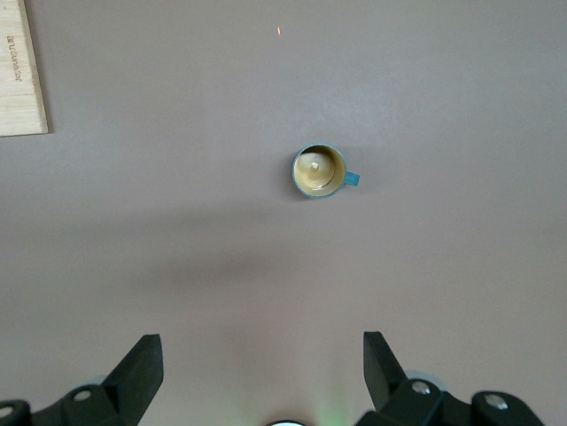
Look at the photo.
(1) how far away is the handle at 351,179 from the cup at 320,173
Answer in a sentence.
Solution: Going straight from the cup at 320,173 to the handle at 351,179 covers 57 mm.
(2) For a two-finger grasp, how wide is the cup at 320,173? Tell me briefly.
Solution: Width-wise, the cup at 320,173 comes in at 92 mm.
(3) Estimate depth: the handle at 351,179. Answer in a sentence.
Solution: The image puts the handle at 351,179 at a depth of 581 mm.
